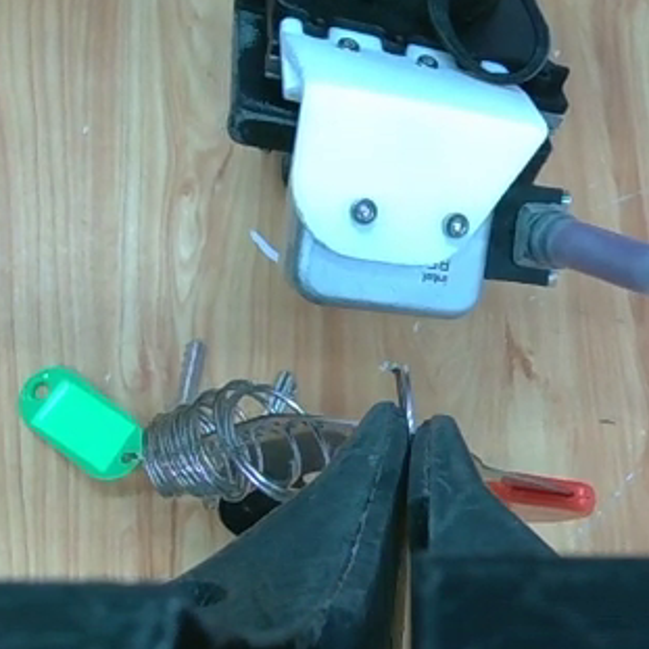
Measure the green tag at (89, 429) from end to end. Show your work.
Real span ≈ 4.6 cm
Edge pixels: (28, 381), (136, 466)
Span in pixels = √((136 − 28)² + (466 − 381)²) = 137 px
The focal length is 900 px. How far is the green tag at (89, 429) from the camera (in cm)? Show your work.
Distance from the camera = focal length × real span / span in pixels = 900 × 4.6 / 137 = 30.2 cm
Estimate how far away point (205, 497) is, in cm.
29.9
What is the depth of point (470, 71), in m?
0.221
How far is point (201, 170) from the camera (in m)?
0.337
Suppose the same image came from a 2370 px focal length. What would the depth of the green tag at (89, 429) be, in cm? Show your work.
Distance from the camera = focal length × real span / span in pixels = 2370 × 4.6 / 137 = 79.6 cm
